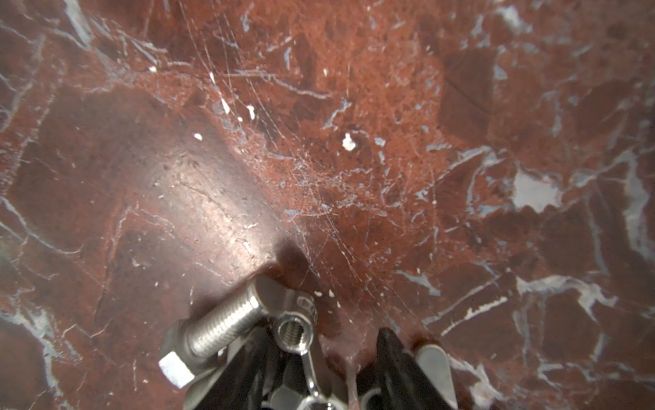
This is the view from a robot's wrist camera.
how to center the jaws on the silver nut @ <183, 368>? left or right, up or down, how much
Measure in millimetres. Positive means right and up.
-56, -9
